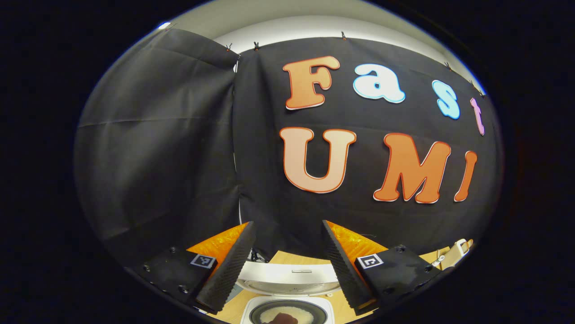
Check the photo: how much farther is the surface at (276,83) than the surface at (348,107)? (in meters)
0.145
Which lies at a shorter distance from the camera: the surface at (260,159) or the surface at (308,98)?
surface at (308,98)
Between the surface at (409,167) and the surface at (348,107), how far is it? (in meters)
0.374
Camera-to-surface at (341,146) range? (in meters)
0.549
